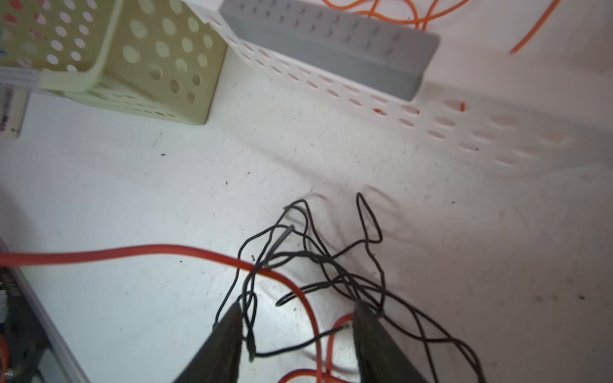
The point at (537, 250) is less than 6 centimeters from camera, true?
no
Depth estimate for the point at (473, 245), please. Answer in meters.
0.113 meters
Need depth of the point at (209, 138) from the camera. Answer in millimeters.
187 millimeters
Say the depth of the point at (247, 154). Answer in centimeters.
17.1 centimeters
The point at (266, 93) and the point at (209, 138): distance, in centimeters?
6.1 centimeters
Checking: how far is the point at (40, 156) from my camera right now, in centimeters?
28.8 centimeters
